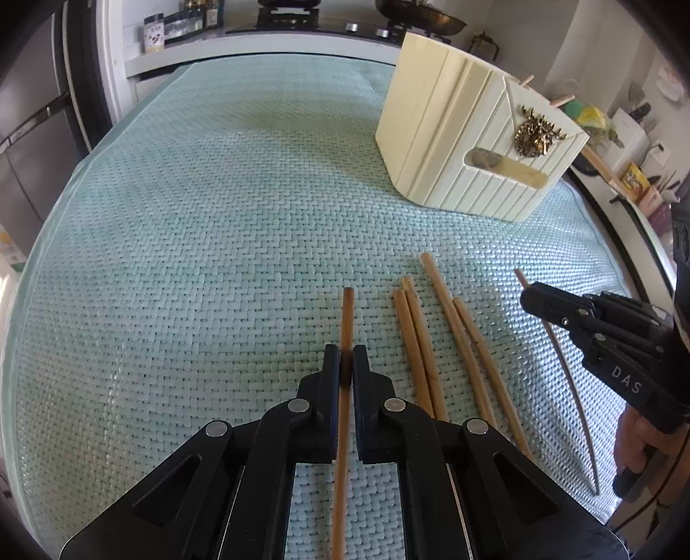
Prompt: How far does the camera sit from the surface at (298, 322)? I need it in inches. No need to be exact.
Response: 5 in.

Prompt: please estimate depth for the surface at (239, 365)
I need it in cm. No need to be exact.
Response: 12 cm.

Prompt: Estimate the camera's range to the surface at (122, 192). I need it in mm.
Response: 157 mm.

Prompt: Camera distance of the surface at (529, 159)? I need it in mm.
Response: 142 mm.

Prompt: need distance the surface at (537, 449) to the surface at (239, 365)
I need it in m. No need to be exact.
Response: 0.18 m.

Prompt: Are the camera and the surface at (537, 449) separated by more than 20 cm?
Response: No.

